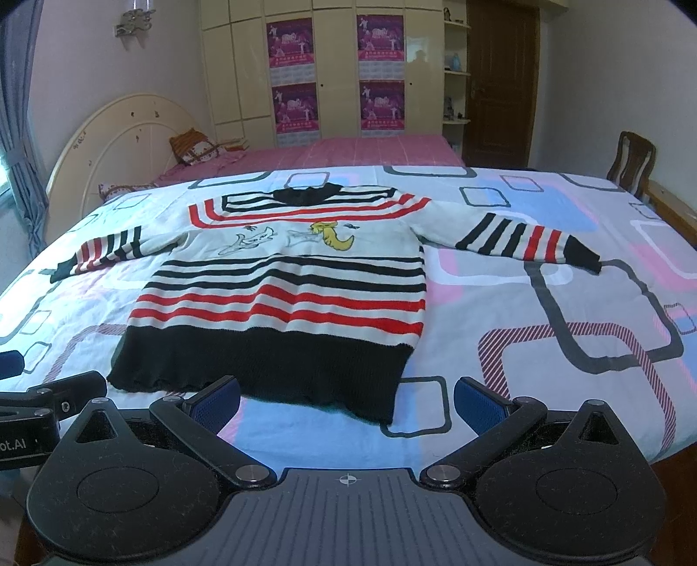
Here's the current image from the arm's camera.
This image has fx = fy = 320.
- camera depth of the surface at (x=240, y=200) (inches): 28
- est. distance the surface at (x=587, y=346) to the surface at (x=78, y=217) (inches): 72
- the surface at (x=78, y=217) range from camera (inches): 45
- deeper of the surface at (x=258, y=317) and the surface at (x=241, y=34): surface at (x=241, y=34)
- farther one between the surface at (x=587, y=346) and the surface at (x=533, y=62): surface at (x=533, y=62)
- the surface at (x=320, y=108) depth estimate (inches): 99
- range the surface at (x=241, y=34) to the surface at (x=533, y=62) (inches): 113
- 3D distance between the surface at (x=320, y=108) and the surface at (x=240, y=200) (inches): 91
